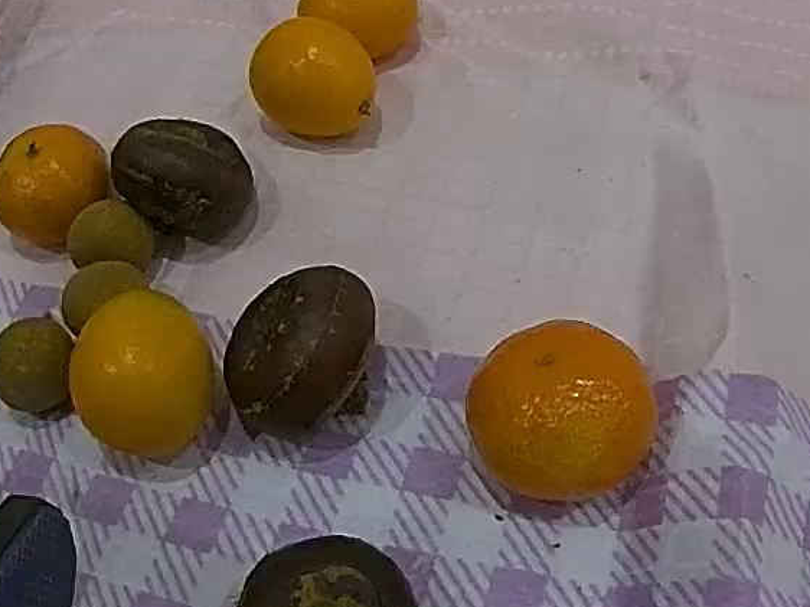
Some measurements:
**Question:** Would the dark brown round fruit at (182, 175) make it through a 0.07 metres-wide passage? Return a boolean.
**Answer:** True

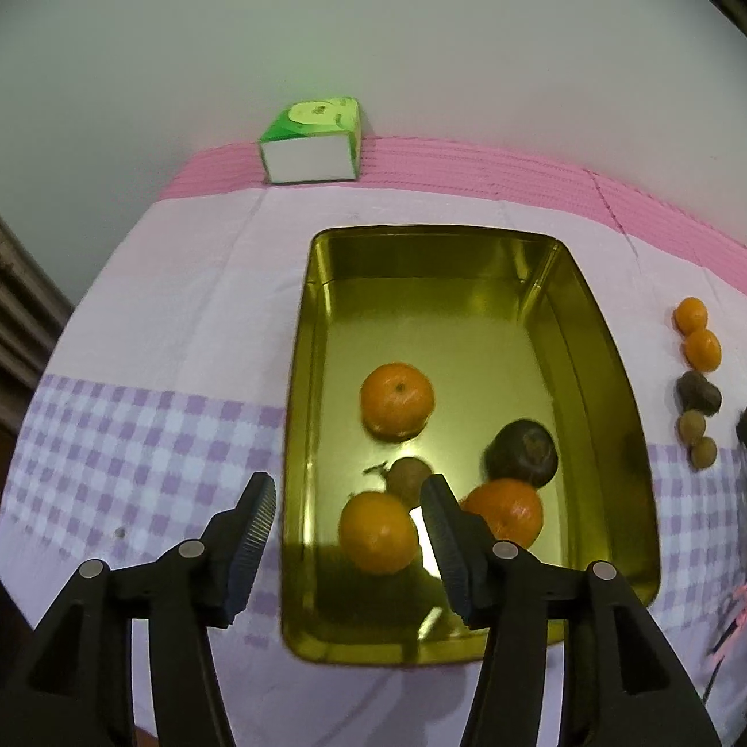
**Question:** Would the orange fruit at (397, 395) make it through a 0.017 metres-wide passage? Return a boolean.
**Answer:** False

